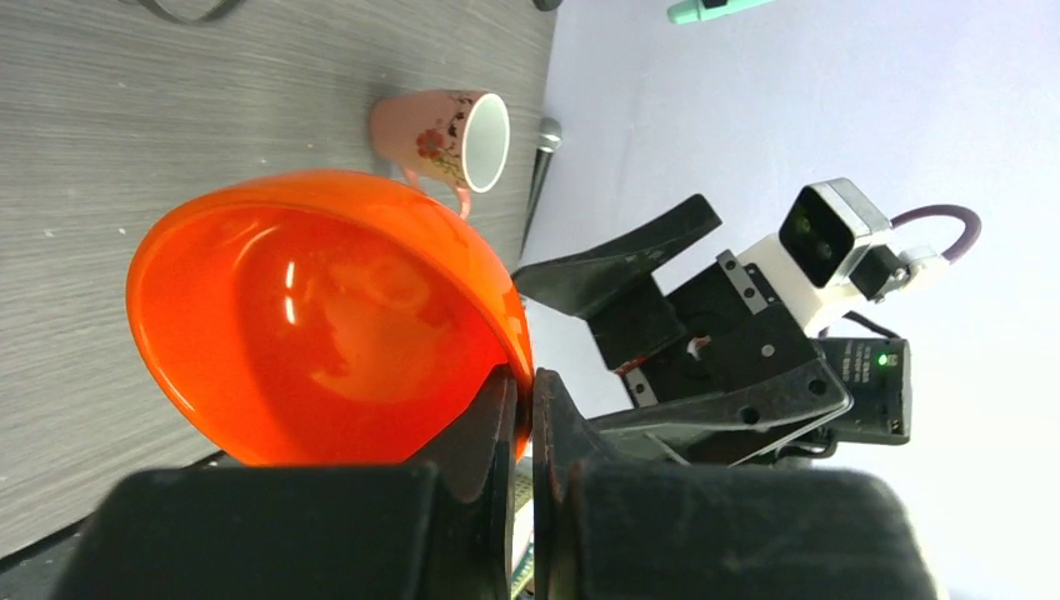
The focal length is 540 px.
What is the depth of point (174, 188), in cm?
32.2
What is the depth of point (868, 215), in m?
0.254
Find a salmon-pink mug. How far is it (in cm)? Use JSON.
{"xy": [439, 128], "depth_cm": 42.7}
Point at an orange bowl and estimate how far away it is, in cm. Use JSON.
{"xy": [325, 306], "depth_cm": 17.7}
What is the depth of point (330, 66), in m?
0.410
